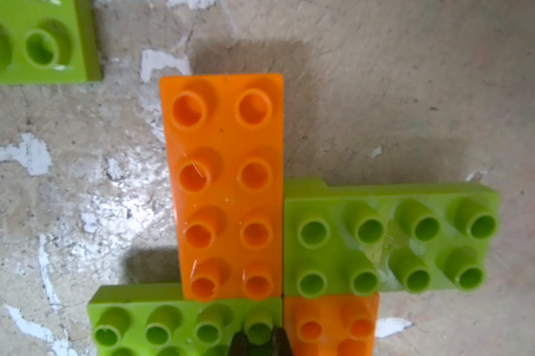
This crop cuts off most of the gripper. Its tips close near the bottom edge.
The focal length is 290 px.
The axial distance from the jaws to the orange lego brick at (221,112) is 0.01 meters.
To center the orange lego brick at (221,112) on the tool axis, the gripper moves 0.01 meters left and 0.07 meters up.
